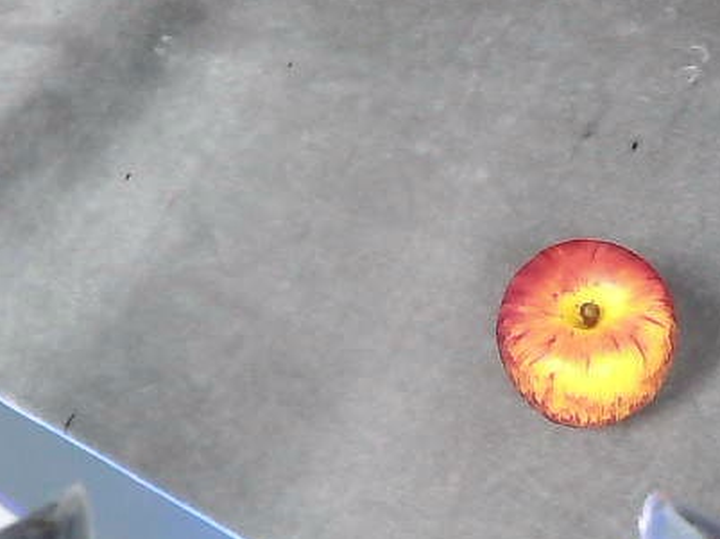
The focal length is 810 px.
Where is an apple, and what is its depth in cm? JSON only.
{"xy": [586, 317], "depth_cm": 30.8}
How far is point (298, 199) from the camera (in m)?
0.453
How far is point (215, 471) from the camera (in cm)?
40.7
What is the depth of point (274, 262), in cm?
44.2
